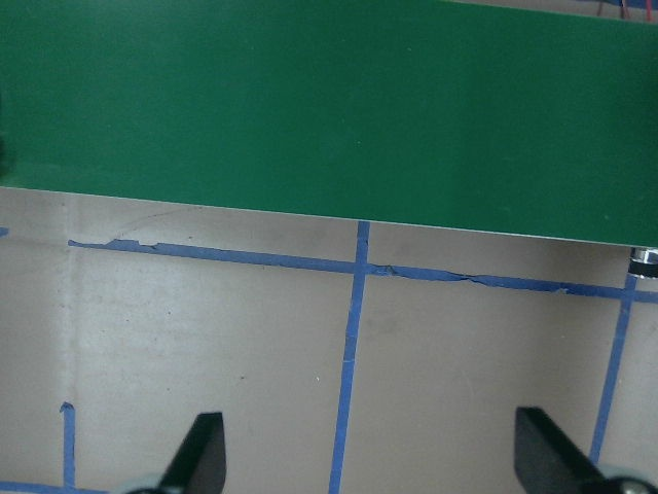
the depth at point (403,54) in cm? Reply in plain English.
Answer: Roughly 32.1 cm from the viewpoint.
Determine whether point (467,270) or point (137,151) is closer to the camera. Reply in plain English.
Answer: I'd say point (137,151).
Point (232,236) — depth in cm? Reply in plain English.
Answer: It's about 40.8 cm away.
